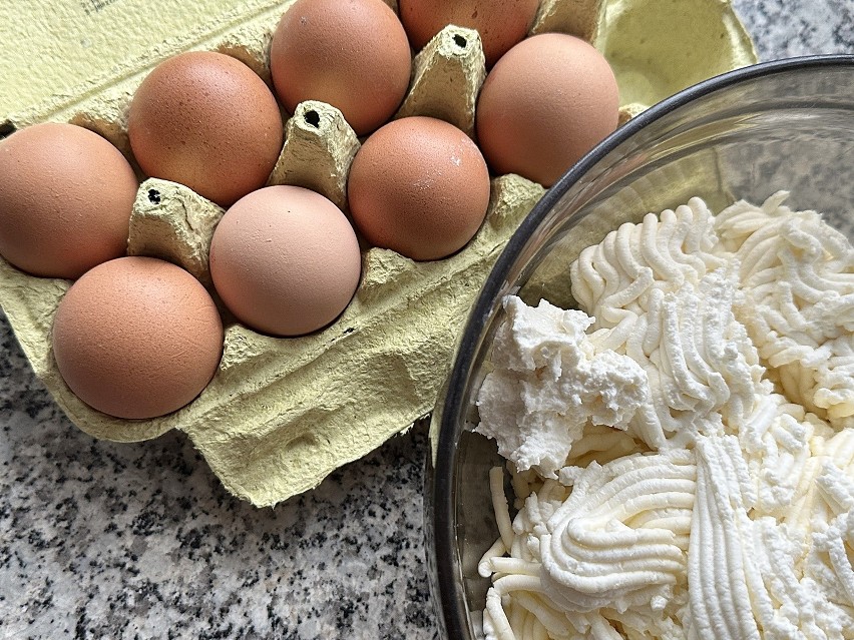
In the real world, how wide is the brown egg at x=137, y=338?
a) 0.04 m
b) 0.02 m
a) 0.04 m
